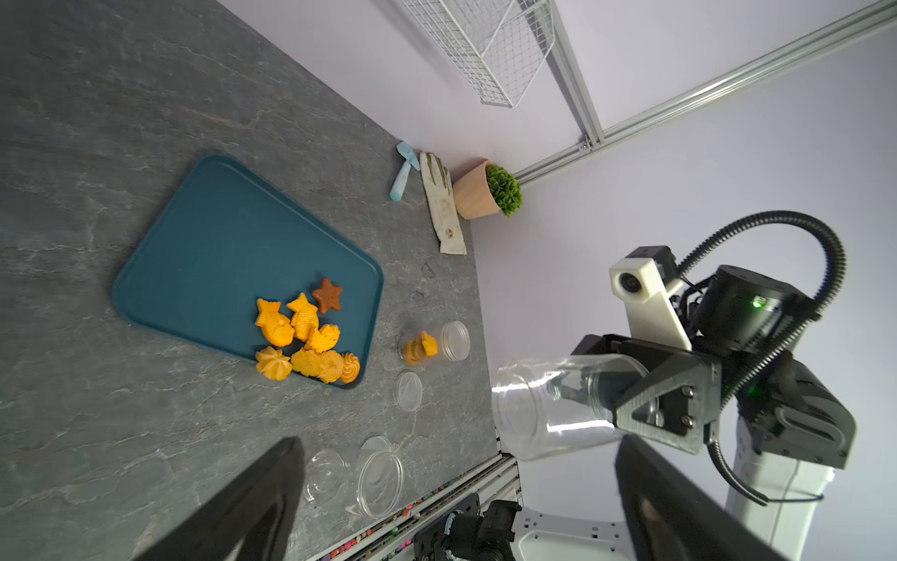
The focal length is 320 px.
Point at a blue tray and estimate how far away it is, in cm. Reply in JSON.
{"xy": [235, 246], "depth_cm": 38.9}
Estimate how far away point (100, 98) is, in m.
0.32
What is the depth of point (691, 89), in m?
0.71
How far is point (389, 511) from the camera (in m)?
0.49
